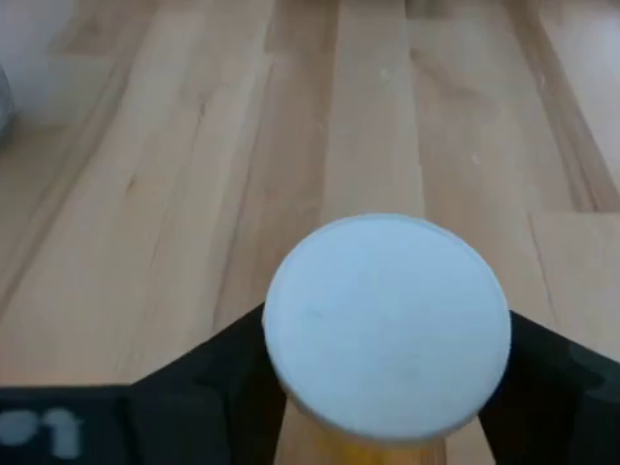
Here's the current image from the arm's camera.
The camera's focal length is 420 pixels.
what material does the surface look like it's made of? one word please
wood
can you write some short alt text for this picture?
a dark gripper around a container with a round white lid, above a light wooden surface.
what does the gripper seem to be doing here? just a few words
gripping a white-capped container
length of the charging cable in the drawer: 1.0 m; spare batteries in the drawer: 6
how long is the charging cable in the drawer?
the charging cable in the drawer is 1.0 m long.
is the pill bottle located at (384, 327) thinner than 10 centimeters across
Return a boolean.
True
